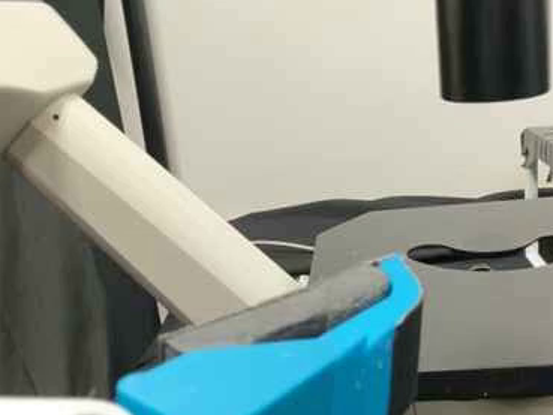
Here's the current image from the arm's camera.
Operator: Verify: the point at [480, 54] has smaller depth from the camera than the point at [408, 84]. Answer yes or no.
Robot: yes
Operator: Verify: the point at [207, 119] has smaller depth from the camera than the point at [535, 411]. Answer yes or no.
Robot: no
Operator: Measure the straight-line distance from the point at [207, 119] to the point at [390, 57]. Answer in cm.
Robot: 37.0 cm
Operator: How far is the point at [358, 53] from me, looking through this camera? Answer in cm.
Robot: 119.2 cm
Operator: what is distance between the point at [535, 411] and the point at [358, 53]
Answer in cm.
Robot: 98.2 cm
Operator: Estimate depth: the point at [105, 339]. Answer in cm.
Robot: 128.9 cm
